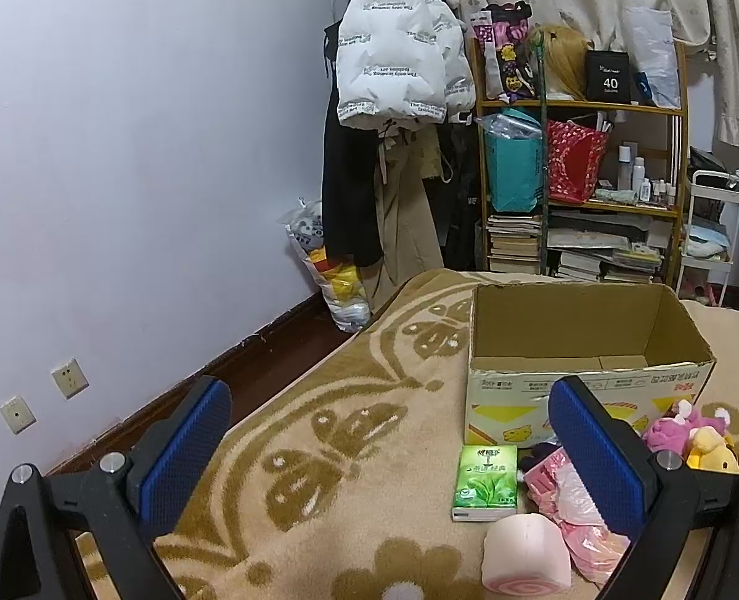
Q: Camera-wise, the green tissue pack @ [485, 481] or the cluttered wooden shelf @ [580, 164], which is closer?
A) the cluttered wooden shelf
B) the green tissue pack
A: B)
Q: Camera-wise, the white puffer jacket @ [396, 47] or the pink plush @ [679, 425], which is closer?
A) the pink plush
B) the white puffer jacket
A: A)
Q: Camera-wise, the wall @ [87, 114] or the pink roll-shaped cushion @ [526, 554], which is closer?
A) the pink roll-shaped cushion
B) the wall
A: A)
